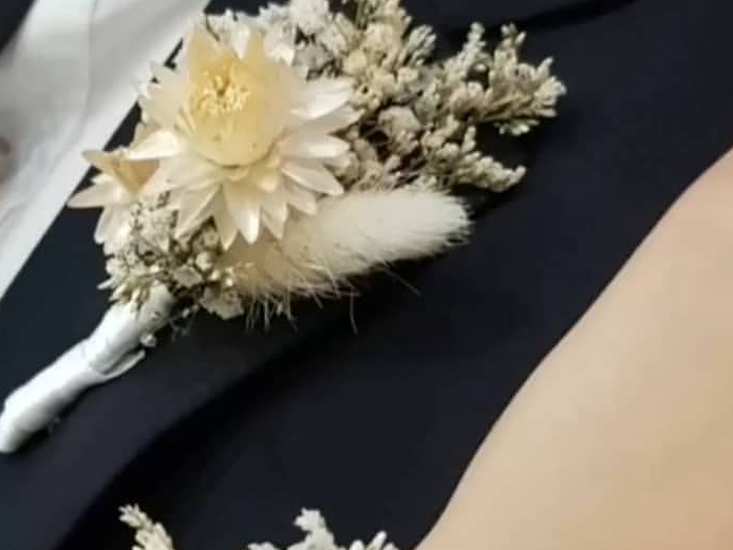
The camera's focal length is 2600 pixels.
Prompt: How wide does the white daisy-like flower at (242,136) measure? A rough figure will do. Tell me briefly.
Response: Roughly 4 cm.

Prompt: Distance from the white daisy-like flower at (242,136) to the white satin ribbon at (80,371)? A rough figure will do. Tell me briefly.
Response: Just about 7 cm.

